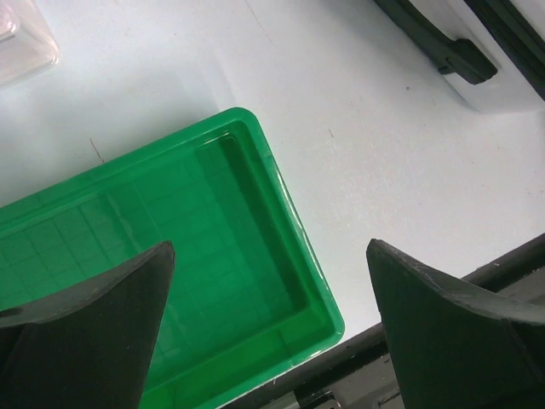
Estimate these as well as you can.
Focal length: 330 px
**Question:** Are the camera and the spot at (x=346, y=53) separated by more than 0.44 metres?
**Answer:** No.

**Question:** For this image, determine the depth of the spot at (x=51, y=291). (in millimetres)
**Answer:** 326 millimetres, roughly.

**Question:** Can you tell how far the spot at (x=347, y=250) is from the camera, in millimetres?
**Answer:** The depth is 385 millimetres.

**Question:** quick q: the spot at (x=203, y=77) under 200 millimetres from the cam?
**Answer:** No.

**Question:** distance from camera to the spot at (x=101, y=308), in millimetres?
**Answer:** Roughly 85 millimetres from the viewpoint.

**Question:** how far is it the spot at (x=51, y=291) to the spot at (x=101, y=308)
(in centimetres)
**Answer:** That's roughly 31.1 centimetres.

